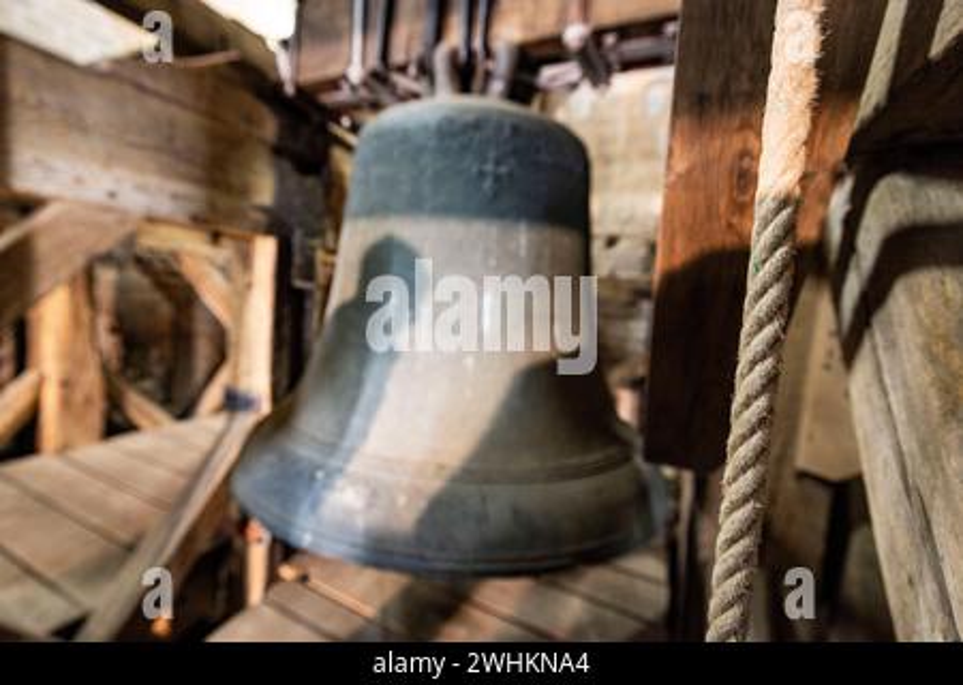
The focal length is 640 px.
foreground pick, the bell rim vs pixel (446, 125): The bell rim
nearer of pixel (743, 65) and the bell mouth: Pixel (743, 65)
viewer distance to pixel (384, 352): 150 cm
